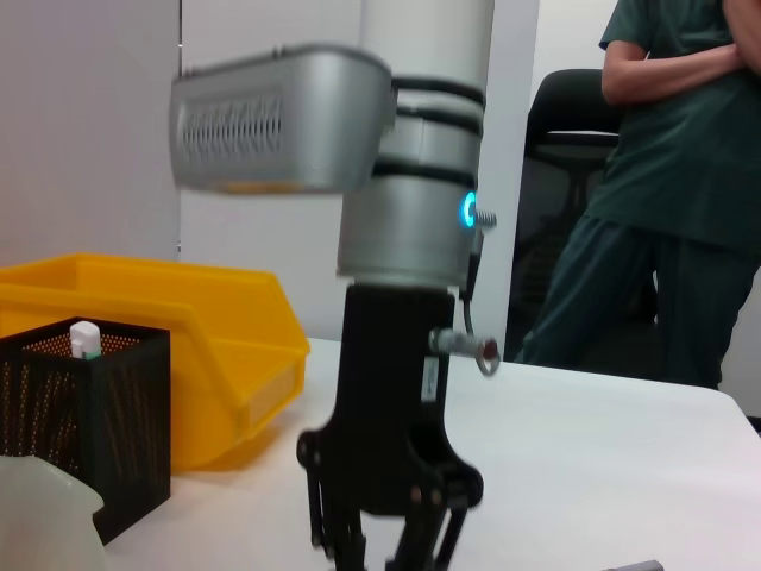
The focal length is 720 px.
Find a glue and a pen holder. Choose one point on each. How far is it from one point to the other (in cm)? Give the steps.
Glue: pixel (85, 339), depth: about 37.9 cm
Pen holder: pixel (83, 428), depth: about 38.6 cm
Gap across the image: about 4.8 cm
Depth gap = 38.6 - 37.9 = 0.7 cm
Total distance = sqrt(gap across the image^2 + depth gap^2) = sqrt(4.8^2 + 0.7^2) = 4.9 cm
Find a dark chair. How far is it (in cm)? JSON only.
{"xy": [559, 190], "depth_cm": 231.9}
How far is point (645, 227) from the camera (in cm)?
149.4
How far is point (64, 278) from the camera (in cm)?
60.5
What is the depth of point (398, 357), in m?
0.29
